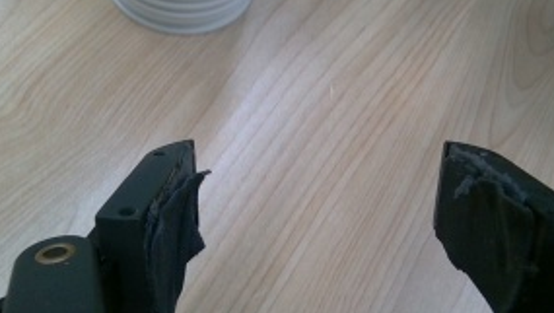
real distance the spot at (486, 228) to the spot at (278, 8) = 16.6cm.
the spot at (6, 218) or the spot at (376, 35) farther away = The spot at (376, 35).
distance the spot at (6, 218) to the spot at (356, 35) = 17.5cm.
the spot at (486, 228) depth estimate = 8.1cm.
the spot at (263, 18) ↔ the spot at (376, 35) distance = 5.9cm.
